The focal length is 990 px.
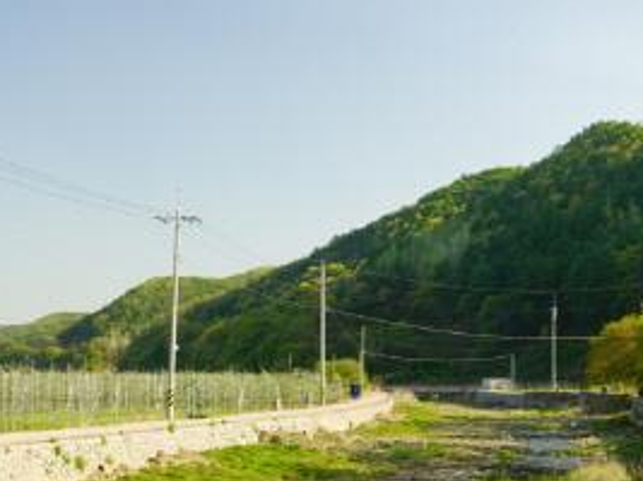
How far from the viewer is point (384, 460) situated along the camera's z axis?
53803 mm

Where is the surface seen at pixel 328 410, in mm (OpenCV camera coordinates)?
(543, 12378, 71276)

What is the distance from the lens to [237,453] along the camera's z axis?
48.1m

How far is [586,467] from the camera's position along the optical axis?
142 ft

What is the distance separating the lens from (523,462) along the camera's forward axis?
51095 mm

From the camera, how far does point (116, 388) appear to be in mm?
58176

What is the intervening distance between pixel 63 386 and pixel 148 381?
31.2ft

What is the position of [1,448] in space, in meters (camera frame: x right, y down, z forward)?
(-9.93, 6.54, 31.31)

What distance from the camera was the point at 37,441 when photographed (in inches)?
1333

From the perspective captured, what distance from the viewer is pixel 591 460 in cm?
4966

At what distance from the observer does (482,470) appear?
48.4 m

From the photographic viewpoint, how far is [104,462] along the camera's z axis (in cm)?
3720

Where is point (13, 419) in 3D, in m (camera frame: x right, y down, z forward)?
(-14.06, 8.31, 46.18)
